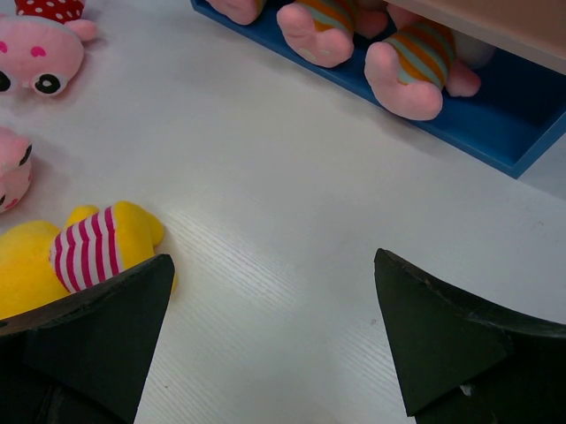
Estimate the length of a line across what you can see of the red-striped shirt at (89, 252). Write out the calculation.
Real span ≈ 5.9 cm
Endpoints: (54, 269), (116, 239)
Apparent span = √((116 − 54)² + (269 − 239)²) = 69 px
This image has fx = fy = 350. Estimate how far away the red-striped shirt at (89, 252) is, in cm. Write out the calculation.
Distance = focal length × real span ÷ apparent span = 350 × 5.9 ÷ 69 = 29.9 cm
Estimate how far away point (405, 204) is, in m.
0.371
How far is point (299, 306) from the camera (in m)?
0.338
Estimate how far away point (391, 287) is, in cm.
12.4
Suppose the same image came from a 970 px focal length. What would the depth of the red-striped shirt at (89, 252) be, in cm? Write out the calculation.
Distance = focal length × real span ÷ apparent span = 970 × 5.9 ÷ 69 = 82.9 cm
